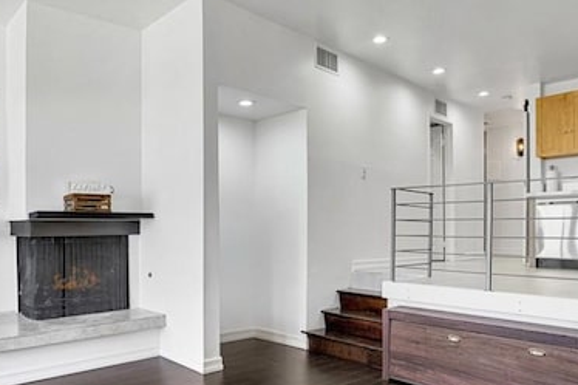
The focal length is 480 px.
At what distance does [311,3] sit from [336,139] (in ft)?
5.06

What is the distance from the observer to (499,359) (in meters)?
3.47

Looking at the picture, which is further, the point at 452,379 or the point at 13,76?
the point at 13,76

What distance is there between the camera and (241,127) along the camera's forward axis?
5564mm

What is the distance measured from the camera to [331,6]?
182 inches

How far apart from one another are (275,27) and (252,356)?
326 cm

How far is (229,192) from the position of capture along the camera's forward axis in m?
5.43

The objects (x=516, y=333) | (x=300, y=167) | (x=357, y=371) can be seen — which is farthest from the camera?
(x=300, y=167)

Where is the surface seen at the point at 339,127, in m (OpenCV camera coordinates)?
(0.53, -0.72, 5.60)

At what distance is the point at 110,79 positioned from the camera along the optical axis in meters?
4.67

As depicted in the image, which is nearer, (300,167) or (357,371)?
(357,371)

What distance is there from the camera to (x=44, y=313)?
4.03 m

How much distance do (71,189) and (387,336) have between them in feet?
10.3

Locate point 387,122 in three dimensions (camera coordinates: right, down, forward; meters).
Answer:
(1.20, -0.86, 6.39)

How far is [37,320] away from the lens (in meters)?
3.93

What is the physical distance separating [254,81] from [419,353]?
280cm

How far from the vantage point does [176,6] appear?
4.48 metres

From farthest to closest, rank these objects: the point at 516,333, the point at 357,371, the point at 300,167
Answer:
the point at 300,167
the point at 357,371
the point at 516,333

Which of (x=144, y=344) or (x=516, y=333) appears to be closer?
(x=516, y=333)

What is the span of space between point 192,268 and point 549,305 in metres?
2.70

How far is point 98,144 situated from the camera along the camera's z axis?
4535 mm

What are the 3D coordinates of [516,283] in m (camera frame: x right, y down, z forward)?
(1.98, 0.82, 4.50)

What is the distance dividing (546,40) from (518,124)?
14.0 feet
